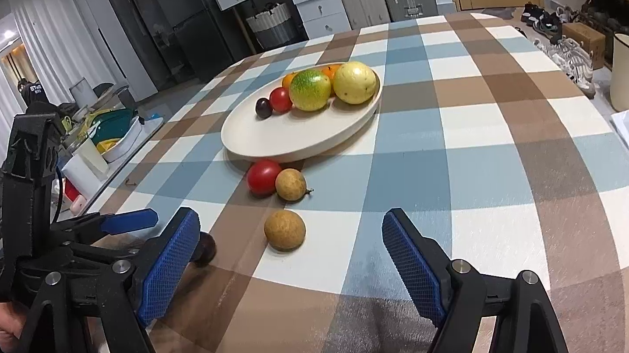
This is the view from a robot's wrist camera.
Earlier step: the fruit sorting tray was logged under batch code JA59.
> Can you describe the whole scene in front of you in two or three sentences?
A table with a checked brown, blue and white surface fills most of the view, with a pale oval plate holding several round fruits. More small round fruits lie loose on the table near my open gripper, which has blue pads. A cluttered room with drawers, a curtain and some shoes is visible behind the table.
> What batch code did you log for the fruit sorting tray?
Batch code JA59.
> If I drew a straight line from the dark plum seen at (205, 248) to the red tomato seen at (263, 176), how long would it be? [inches] Number only.
2.8
> Is the breadth of the small brown fruit seen at (291, 183) smaller than 2 inches? Answer yes or no.
yes
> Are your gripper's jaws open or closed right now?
My gripper's jaws are open.
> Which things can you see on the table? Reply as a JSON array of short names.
["pale oval plate", "green and yellow round fruit", "yellow round fruit", "orange fruit", "red round fruits", "dark round fruits", "brown round fruits"]
